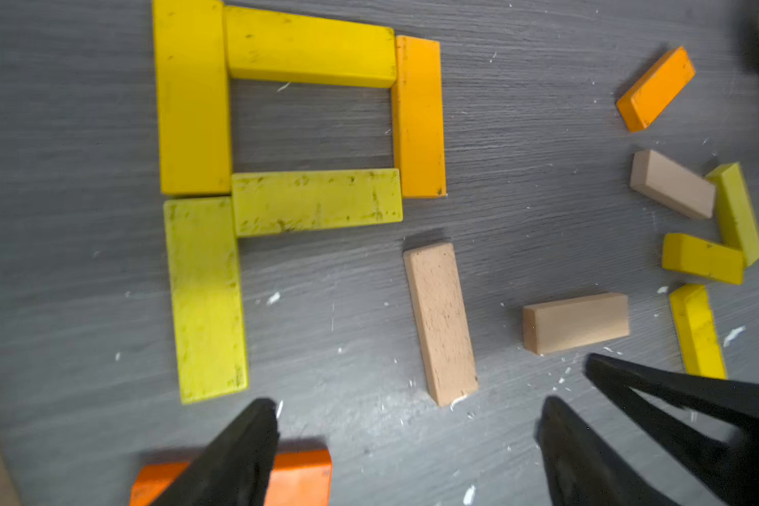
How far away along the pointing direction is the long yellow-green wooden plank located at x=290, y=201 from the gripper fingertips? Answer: 10.1 cm
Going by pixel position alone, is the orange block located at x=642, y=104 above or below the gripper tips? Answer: above
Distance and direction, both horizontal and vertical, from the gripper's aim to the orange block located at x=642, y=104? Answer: right: 20.0 cm; up: 4.7 cm
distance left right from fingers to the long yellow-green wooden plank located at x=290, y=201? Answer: left: 5.6 cm
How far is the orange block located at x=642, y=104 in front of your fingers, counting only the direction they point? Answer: 22.9 cm
